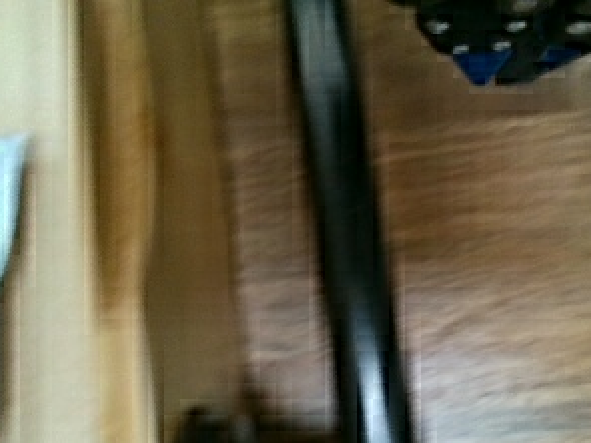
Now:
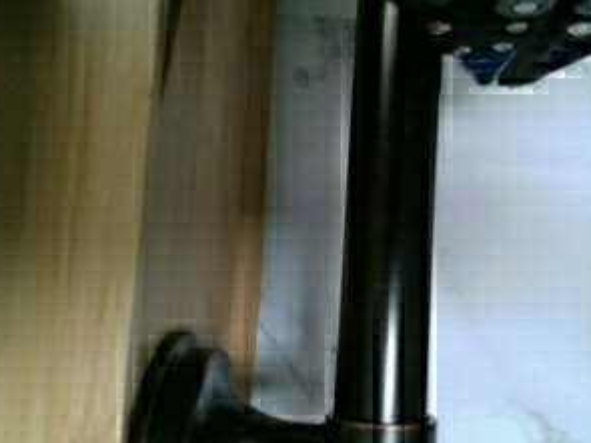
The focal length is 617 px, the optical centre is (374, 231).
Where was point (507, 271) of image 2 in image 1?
hidden
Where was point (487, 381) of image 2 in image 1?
out of view
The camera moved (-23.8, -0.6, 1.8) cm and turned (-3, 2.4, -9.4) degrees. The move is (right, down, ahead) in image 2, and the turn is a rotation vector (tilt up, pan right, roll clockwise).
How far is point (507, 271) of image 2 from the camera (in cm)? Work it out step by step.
Match in image 1: hidden, so can't triangulate
Estimated depth ≈ 25.3 cm
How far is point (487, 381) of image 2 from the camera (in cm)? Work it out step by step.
Match in image 1: out of view, so can't triangulate
Estimated depth ≈ 24.7 cm
